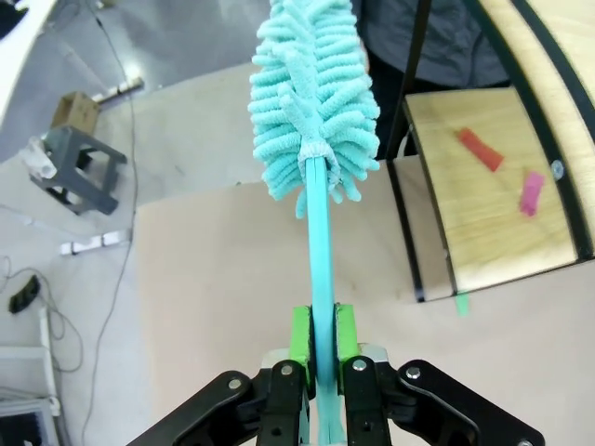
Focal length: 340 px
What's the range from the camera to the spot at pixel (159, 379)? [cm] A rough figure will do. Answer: 43 centimeters
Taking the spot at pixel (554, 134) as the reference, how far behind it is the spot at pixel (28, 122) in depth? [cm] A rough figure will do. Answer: 177 centimeters
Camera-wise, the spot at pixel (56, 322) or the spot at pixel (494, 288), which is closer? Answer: The spot at pixel (494, 288)
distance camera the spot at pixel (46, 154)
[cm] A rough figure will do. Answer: 122 centimeters
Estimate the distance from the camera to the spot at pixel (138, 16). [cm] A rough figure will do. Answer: 198 centimeters
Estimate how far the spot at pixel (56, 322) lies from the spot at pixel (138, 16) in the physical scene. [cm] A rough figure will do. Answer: 219 centimeters
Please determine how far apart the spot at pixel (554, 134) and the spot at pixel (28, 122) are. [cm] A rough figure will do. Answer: 292 centimeters
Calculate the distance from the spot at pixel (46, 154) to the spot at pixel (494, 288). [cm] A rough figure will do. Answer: 171 centimeters
